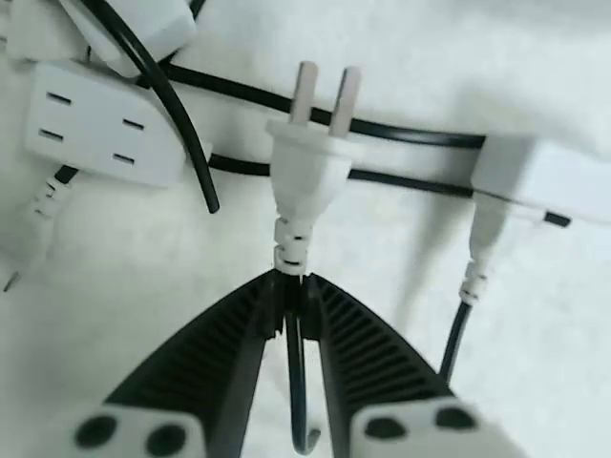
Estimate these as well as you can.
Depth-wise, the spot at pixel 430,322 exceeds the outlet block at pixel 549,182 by 5 cm.
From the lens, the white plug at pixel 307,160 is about 11 cm away.
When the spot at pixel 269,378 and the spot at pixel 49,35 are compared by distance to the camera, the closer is the spot at pixel 49,35.
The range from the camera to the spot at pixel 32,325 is 18 cm.
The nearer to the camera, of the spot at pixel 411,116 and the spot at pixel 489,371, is the spot at pixel 411,116.
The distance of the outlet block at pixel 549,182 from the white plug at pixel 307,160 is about 7 cm.
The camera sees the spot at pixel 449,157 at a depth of 15 cm.
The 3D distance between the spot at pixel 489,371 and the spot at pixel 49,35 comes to 20 cm.
